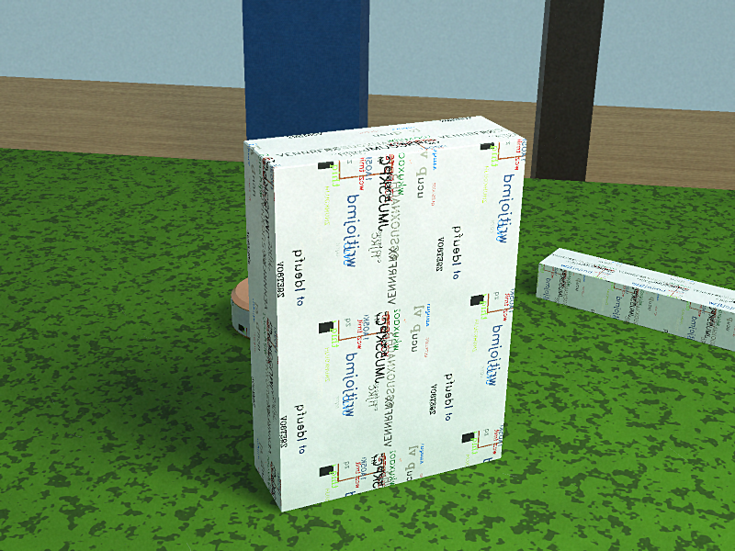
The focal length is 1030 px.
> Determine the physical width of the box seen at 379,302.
My estimate is 6.8 inches.
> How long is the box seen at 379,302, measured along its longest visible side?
About 9.6 inches.
